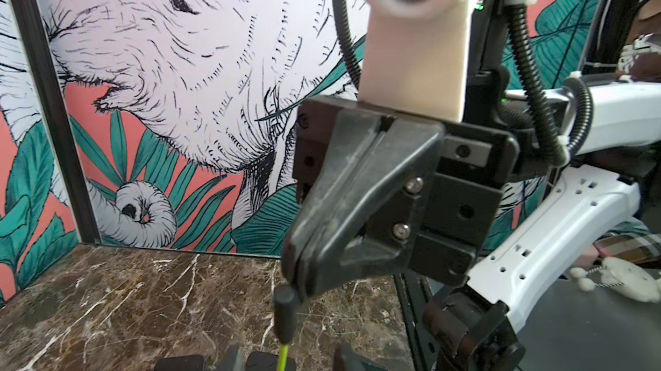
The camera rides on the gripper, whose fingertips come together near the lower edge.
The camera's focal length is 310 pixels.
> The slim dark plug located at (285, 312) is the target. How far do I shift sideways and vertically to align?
Left 0.001 metres and up 0.011 metres.
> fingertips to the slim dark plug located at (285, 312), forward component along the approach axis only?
0.006 metres.
